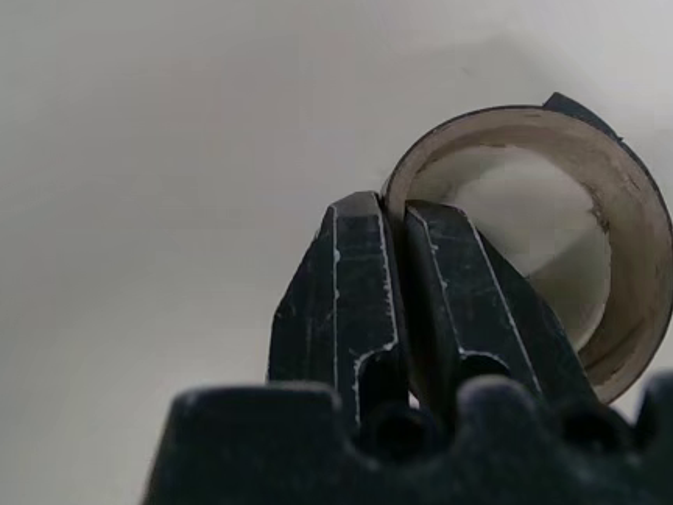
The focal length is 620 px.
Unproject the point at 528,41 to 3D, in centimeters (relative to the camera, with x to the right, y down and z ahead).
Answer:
(3.5, -3.9, 10.9)

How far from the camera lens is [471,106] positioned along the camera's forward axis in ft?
0.35

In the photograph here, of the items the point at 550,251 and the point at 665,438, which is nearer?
the point at 665,438

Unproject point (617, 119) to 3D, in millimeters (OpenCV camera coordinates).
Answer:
(50, -24, 107)

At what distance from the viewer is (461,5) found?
4.36 inches

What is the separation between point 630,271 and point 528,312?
4.8 centimetres

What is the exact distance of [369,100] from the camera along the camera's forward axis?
0.353 feet

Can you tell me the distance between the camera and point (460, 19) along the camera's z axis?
0.362 feet

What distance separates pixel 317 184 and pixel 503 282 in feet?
0.13

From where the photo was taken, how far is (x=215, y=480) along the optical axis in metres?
0.05

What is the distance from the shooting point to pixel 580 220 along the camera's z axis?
11.1 centimetres

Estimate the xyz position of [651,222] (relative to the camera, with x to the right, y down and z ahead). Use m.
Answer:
(0.054, -0.005, 0.104)

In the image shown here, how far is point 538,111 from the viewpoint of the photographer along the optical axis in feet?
0.35

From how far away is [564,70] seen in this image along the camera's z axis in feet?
0.35

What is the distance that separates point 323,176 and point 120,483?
0.202 ft

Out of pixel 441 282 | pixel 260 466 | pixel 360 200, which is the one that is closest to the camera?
pixel 260 466

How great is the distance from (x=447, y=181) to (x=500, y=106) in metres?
0.02

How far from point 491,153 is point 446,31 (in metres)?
0.02

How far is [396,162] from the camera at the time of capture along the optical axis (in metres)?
0.11

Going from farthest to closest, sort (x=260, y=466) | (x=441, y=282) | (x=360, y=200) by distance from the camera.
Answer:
(x=360, y=200)
(x=441, y=282)
(x=260, y=466)

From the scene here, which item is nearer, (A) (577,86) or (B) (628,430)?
(B) (628,430)

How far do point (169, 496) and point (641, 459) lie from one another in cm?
4.0

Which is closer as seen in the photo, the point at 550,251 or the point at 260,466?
the point at 260,466
